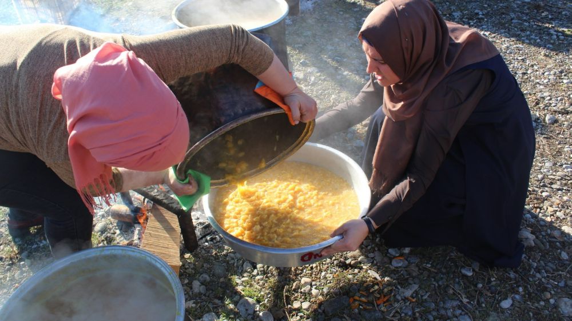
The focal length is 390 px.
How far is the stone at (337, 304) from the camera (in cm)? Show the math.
Edge pixels: (322, 309), (349, 300)
True span ~ 18.7 cm
Apparent span = sqrt((349 - 322)**2 + (309 - 300)**2) = 28 px
Distance from the camera = focal length * true span / apparent span = 390 * 18.7 / 28 = 260.5 cm
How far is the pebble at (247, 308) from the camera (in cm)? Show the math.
Edge pixels: (246, 297), (246, 319)
True span ~ 14.7 cm
Apparent span = 319 - 297 = 22 px
Distance from the camera = focal length * true span / apparent span = 390 * 14.7 / 22 = 260.6 cm
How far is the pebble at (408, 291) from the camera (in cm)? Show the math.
Edge pixels: (399, 294), (418, 286)
True span ~ 14.2 cm
Apparent span = sqrt((418 - 399)**2 + (294 - 286)**2) = 21 px
Distance from the camera = focal length * true span / apparent span = 390 * 14.2 / 21 = 263.7 cm
